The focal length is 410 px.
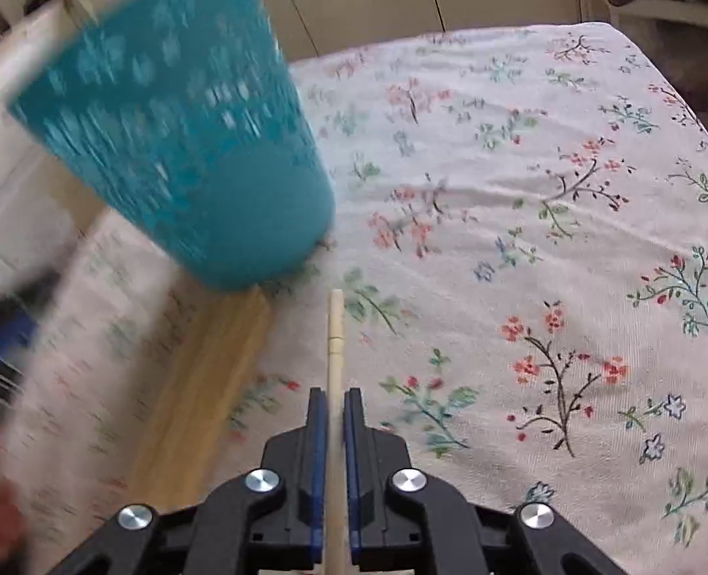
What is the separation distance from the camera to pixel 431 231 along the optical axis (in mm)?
201

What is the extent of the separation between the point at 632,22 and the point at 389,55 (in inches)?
24.14

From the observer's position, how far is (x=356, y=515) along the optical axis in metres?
0.073

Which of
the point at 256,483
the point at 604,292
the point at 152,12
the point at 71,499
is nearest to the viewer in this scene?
the point at 256,483

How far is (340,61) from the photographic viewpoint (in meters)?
0.354

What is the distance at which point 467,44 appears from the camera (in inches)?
11.91

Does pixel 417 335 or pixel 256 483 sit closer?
pixel 256 483

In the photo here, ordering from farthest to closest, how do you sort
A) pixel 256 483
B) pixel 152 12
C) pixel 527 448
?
pixel 527 448
pixel 152 12
pixel 256 483

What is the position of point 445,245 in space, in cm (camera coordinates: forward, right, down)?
(19.3, 4.4, -2.1)

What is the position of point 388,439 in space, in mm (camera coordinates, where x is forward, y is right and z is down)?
(97, 9, 38)

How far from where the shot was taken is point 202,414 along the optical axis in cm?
18.1

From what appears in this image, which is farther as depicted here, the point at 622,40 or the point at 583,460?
the point at 622,40

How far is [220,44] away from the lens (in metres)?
0.125

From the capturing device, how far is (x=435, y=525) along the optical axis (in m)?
0.064

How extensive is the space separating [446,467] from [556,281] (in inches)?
3.55

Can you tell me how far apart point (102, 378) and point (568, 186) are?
29.5cm

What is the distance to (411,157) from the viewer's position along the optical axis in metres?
0.239

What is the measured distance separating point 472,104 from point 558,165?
0.278ft

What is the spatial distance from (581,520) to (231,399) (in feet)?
0.517

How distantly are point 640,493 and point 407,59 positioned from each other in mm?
346

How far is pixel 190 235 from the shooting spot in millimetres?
179

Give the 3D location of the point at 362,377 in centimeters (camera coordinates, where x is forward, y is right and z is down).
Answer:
(16.8, 0.4, 3.8)

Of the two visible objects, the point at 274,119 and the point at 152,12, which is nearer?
the point at 152,12
